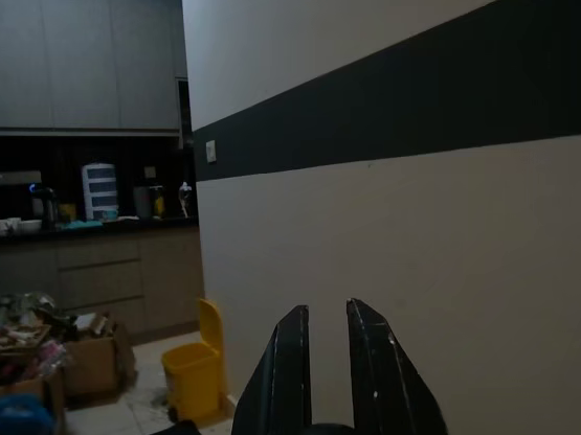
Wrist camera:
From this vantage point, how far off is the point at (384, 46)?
In camera coordinates, the point at (384, 46) has a depth of 826 millimeters.

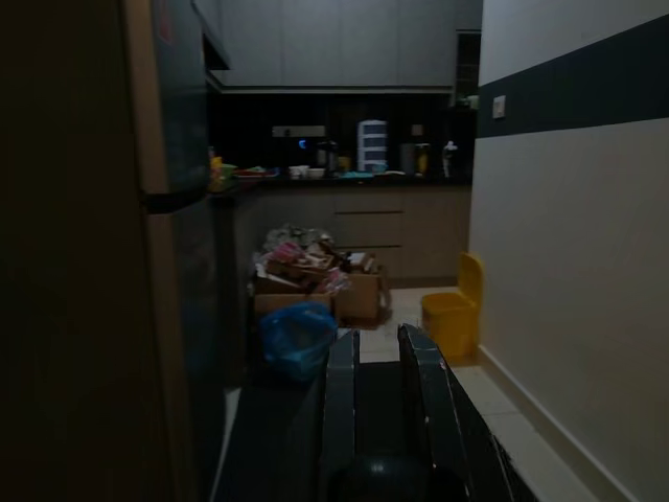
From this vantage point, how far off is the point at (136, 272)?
In camera coordinates, the point at (136, 272) has a depth of 879 millimeters.

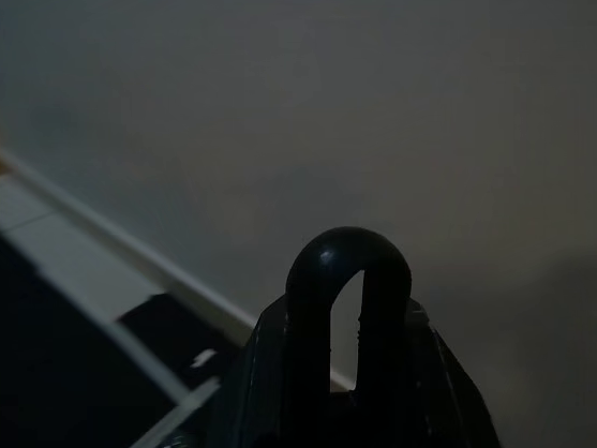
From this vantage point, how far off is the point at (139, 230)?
In camera coordinates, the point at (139, 230) has a depth of 999 millimeters.

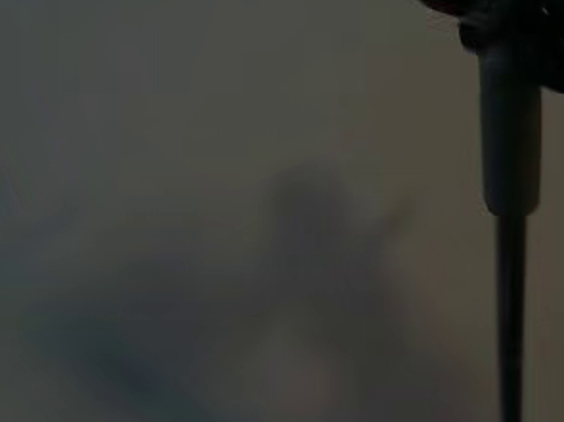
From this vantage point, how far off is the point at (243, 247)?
In camera coordinates, the point at (243, 247) has a depth of 564 millimeters.

